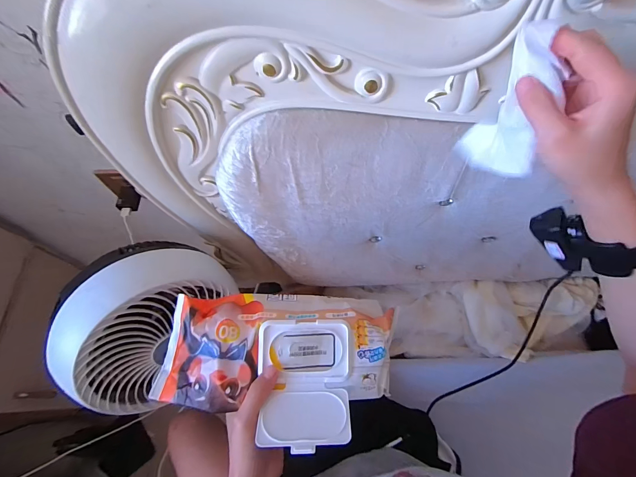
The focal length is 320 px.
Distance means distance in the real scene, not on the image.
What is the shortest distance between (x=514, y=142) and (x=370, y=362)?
0.830 feet

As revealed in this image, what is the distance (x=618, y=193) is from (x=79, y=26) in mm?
470

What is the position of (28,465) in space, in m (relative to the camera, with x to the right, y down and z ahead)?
(-0.683, 0.537, 0.761)

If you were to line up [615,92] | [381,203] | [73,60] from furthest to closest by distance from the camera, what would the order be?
1. [381,203]
2. [73,60]
3. [615,92]

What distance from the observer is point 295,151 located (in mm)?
358

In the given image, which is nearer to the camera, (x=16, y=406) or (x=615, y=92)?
(x=615, y=92)

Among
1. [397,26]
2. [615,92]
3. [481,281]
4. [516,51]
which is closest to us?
[615,92]

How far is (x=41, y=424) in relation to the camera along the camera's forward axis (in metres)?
0.769

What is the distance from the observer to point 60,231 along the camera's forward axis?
76.7 centimetres

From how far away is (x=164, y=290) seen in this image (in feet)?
1.356

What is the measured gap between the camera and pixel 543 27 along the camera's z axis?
8.91 inches

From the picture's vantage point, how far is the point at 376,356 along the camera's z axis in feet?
1.114

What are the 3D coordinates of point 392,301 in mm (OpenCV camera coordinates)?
(159, 135, 662)

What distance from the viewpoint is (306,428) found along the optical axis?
0.295 meters

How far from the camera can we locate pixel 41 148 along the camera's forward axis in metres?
0.558

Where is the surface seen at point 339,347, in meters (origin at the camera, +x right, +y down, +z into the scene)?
(0.023, 0.118, 0.339)

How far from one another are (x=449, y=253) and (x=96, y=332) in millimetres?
549

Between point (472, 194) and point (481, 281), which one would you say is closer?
point (472, 194)

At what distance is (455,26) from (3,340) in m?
0.967

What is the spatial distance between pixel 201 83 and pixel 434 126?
0.836ft

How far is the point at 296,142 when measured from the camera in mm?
352

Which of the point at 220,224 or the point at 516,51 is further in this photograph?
the point at 220,224

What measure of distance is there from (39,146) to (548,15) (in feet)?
2.369
